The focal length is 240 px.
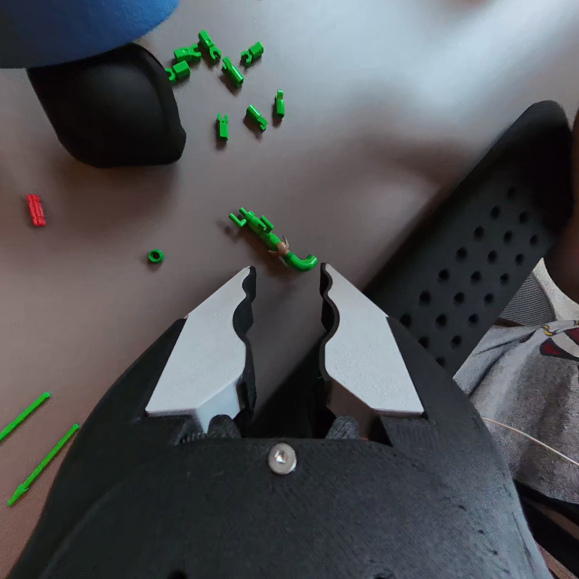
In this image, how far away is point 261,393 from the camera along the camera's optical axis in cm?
16.4

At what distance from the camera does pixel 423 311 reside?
168 mm

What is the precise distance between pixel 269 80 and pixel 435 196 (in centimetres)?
14.5

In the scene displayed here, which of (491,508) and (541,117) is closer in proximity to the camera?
(491,508)

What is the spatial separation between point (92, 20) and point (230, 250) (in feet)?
0.331

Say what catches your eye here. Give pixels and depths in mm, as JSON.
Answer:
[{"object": "grey table", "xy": [344, 125], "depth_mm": 167}, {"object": "small stick", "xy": [36, 210], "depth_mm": 123}]

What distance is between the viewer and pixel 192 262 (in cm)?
14.7

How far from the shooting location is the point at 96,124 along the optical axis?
0.321 ft

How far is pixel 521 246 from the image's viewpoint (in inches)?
7.47

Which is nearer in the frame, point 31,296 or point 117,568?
point 117,568

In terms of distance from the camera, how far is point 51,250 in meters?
0.128

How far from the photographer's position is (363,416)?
64 millimetres

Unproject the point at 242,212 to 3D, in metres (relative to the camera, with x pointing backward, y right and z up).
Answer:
(-0.149, -0.029, 0.047)

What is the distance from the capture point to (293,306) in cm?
16.6

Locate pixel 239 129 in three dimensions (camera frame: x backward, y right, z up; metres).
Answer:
(-0.149, -0.031, 0.099)

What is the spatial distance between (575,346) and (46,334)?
36.4 centimetres

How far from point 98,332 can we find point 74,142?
9.4 cm
